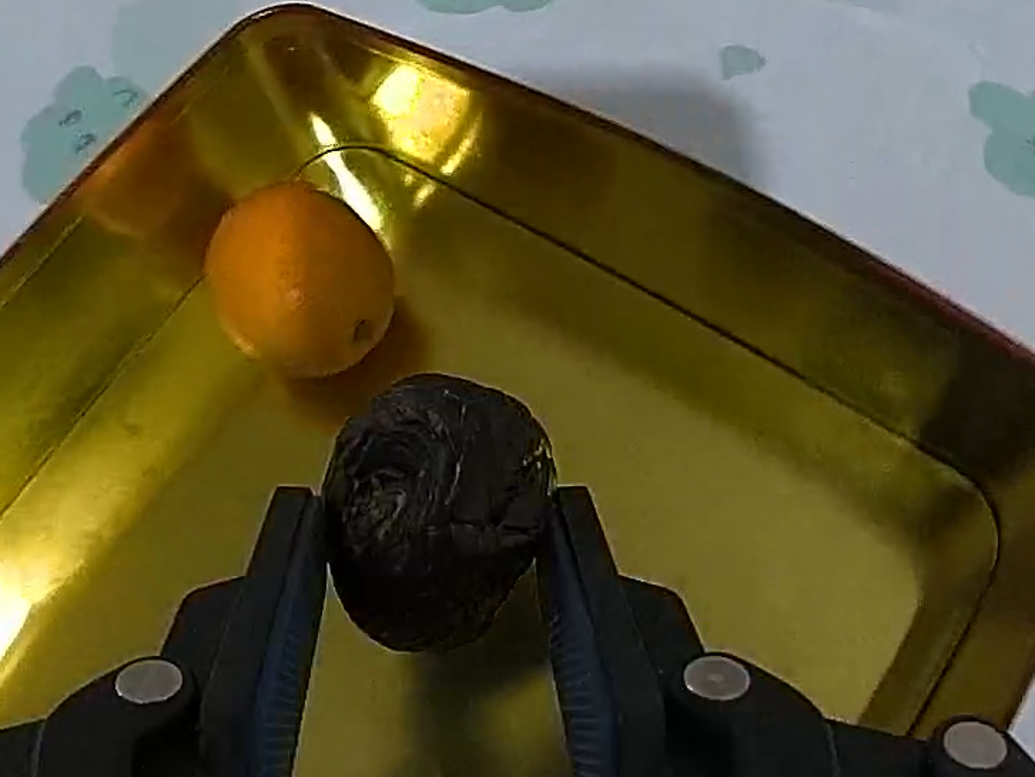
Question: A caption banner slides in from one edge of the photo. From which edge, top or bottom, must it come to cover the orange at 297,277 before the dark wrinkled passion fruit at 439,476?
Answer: top

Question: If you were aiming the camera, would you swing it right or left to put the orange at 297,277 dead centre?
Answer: left

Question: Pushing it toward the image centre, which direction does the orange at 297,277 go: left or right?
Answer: right

